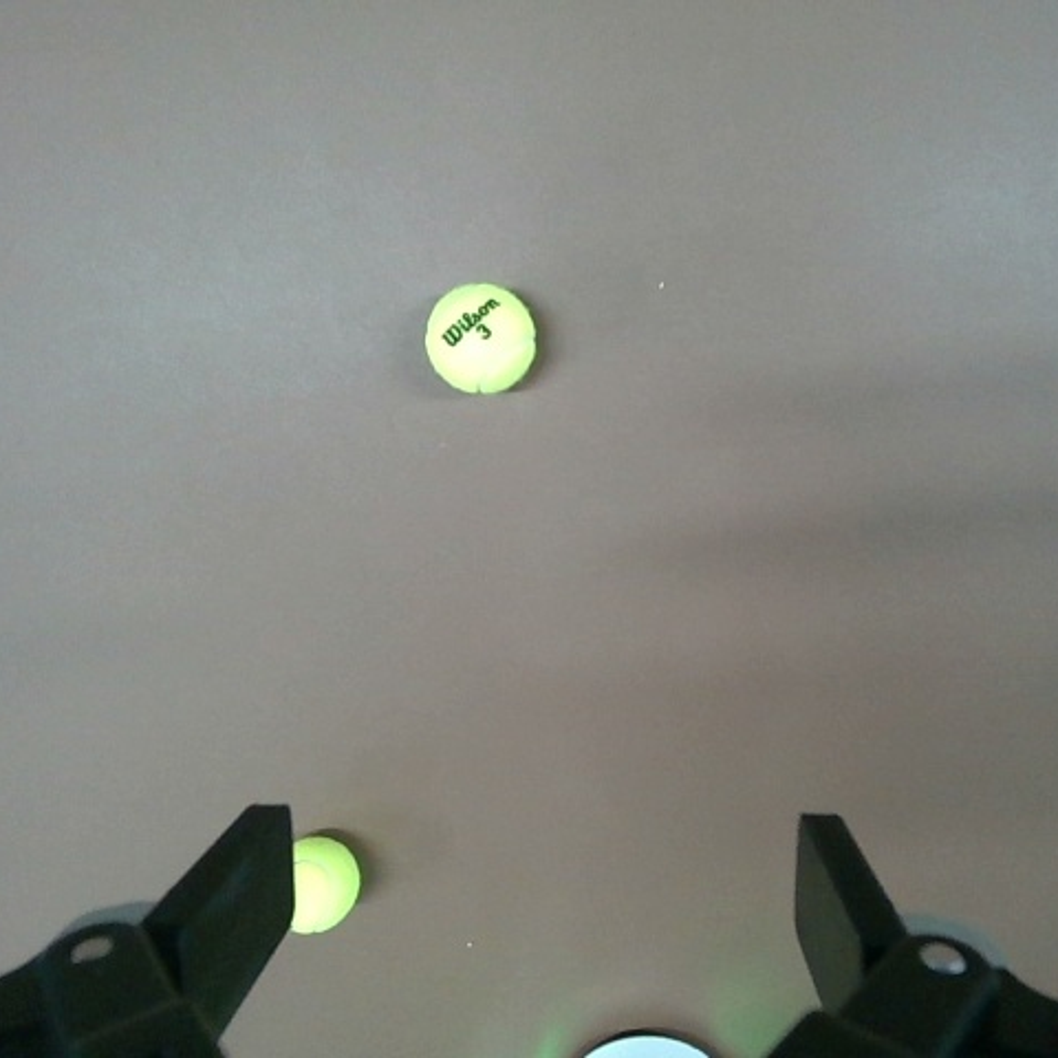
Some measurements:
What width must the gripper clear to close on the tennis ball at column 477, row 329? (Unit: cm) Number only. 6.6
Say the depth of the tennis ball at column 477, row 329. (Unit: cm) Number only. 51.4
